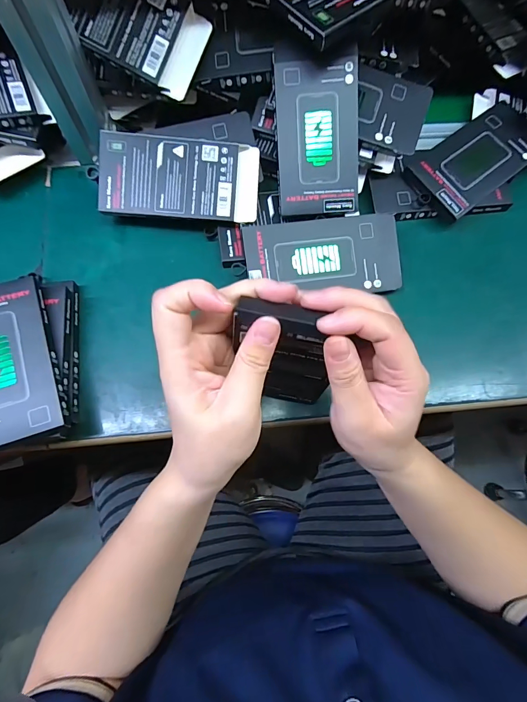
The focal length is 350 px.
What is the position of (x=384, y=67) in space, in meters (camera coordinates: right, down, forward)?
(0.125, -0.295, 0.365)

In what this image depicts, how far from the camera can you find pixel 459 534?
0.266 m

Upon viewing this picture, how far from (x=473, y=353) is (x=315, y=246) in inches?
7.56

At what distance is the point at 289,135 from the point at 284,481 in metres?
0.828

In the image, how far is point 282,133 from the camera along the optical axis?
33.4cm

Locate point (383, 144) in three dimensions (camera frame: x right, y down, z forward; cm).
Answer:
(11.9, -20.5, 34.8)

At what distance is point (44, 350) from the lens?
0.932ft

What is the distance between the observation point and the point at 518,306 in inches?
14.50

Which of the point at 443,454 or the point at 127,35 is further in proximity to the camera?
the point at 443,454

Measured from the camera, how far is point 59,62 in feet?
0.955

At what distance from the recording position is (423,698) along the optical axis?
18.7 cm

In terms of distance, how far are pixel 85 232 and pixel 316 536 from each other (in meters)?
0.477

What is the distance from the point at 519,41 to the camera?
405 millimetres

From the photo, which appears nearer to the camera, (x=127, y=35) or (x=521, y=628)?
(x=521, y=628)

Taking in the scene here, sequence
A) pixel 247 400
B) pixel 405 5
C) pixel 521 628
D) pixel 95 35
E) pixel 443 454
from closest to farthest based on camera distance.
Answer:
pixel 247 400 → pixel 521 628 → pixel 95 35 → pixel 405 5 → pixel 443 454

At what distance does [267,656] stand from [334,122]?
1.409 ft

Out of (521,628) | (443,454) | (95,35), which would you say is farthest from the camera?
(443,454)

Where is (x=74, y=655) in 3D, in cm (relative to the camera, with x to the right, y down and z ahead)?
(-13.6, 22.0, 25.4)

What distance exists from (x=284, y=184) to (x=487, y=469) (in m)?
1.063

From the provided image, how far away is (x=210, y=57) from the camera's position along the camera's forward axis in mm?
337

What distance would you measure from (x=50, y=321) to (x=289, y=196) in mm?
247

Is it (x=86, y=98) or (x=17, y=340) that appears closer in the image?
(x=17, y=340)

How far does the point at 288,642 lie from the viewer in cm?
23.0
